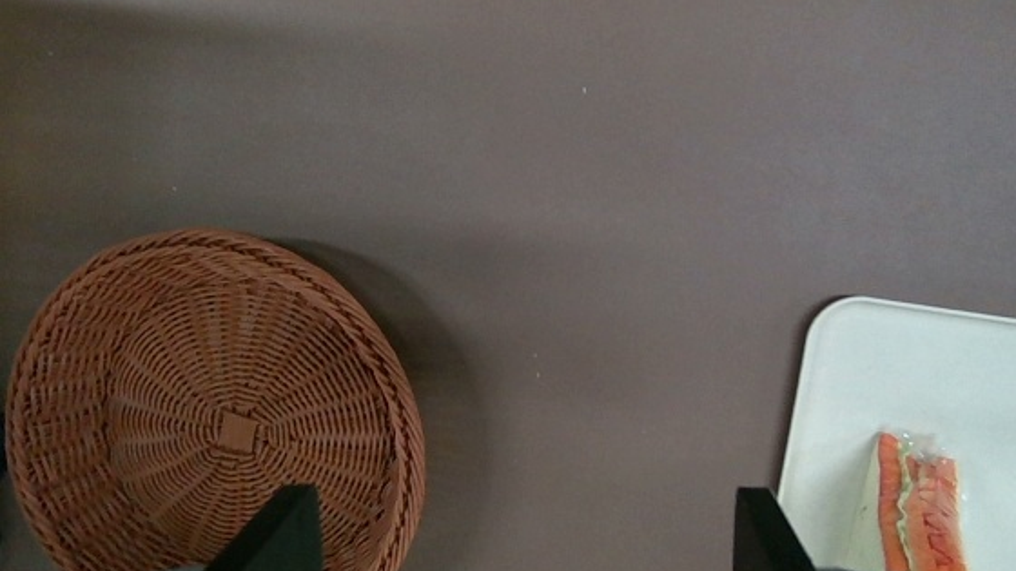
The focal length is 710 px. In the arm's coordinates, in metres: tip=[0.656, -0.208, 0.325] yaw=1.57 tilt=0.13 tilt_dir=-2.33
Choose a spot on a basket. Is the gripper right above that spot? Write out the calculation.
Basket: pixel (209, 432)
Spot straight below the gripper: (608, 308)
Error right in the image ≈ -0.287 m
Error up in the image ≈ -0.087 m
Image right, in the arm's axes = (cos(yaw), sin(yaw)) = (cos(1.57), sin(1.57)) = (0.001, 1.000)
Image up, in the arm's axes = (-sin(yaw), cos(yaw)) = (-1.000, 0.001)
Move = error right × image right + error up × image up = -0.287 × (0.001, 1.000) + (-0.087) × (-1.000, 0.001) = (0.087, -0.287) m
Target = tip + move = (0.656, -0.208) + (0.087, -0.287) = (0.743, -0.495) m
Distance to move = √(0.087² + (-0.287)²) = 0.300 m
Lined up (within 0.02 m)? 0.300 ≥ 0.02, so no
